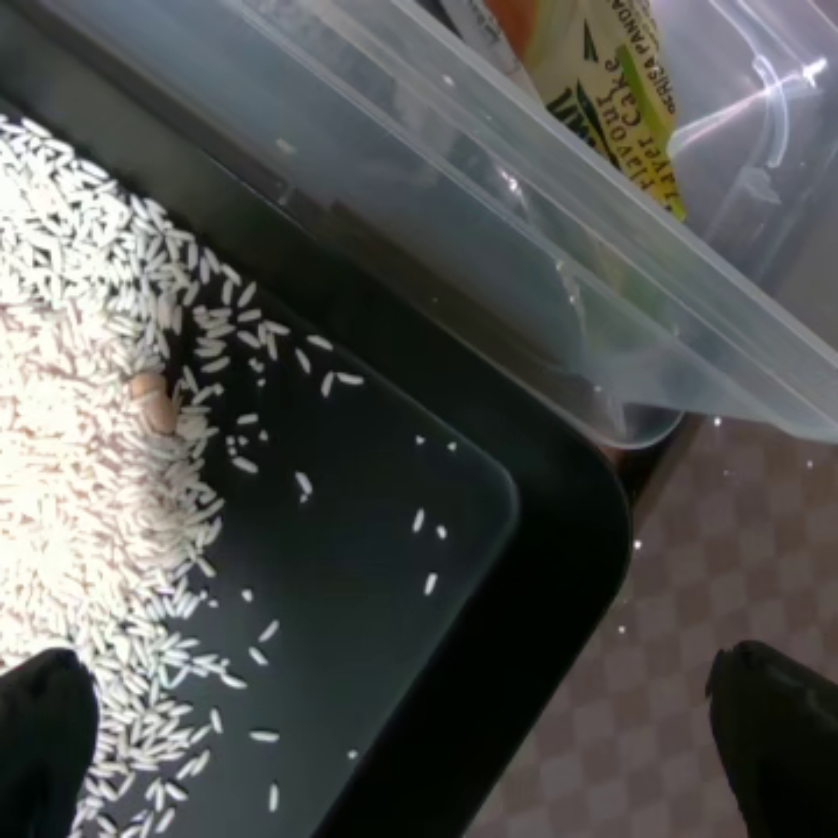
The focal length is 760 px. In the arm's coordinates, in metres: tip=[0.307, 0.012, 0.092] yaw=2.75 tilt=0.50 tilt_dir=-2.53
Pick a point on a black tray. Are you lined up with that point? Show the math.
Black tray: pixel (415, 676)
Going straight down, the gripper lands at: (280, 537)
Error right in the image ≈ 0.037 m
Error up in the image ≈ -0.040 m
Image right, in the arm's axes = (cos(yaw), sin(yaw)) = (cos(2.75), sin(2.75)) = (-0.924, 0.382)
Image up, in the arm's axes = (-sin(yaw), cos(yaw)) = (-0.382, -0.924)
Move = error right · image right + error up · image up = 0.037 · (-0.924, 0.382) + (-0.040) · (-0.382, -0.924) = (-0.019, 0.051) m
Goal = tip + move = (0.307, 0.012) + (-0.019, 0.051) = (0.288, 0.063) m
Length of the move = √((-0.019)² + 0.051²) = 0.054 m
Lined up (within 0.02 m)? 0.054 ≥ 0.02, so no
